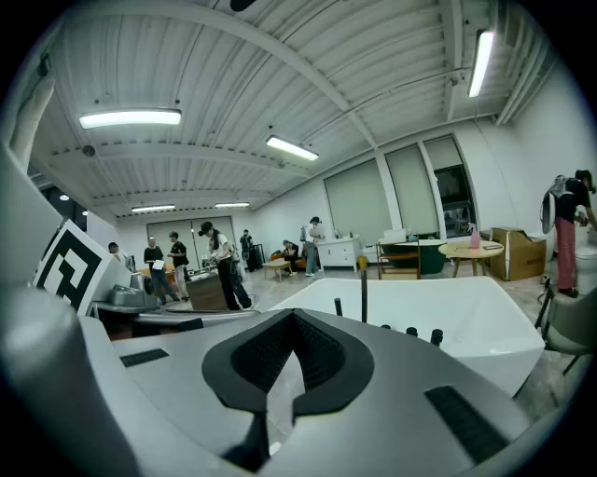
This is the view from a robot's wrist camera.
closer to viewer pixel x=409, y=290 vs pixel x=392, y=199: Pixel x=409, y=290.
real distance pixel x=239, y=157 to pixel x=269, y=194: 2.34 m.
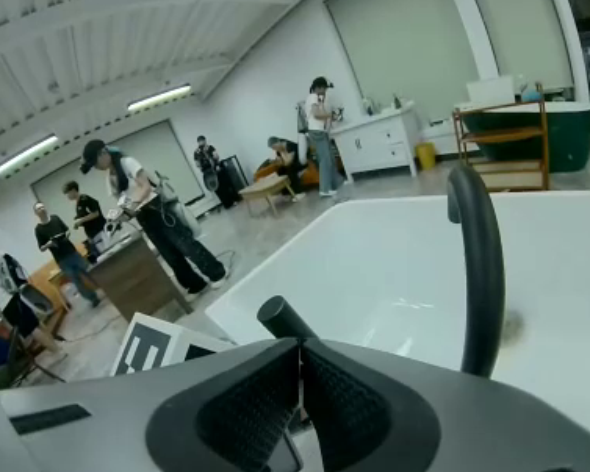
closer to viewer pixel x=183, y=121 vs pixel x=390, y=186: Pixel x=390, y=186.
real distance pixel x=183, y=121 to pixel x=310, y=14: 3.32 m.
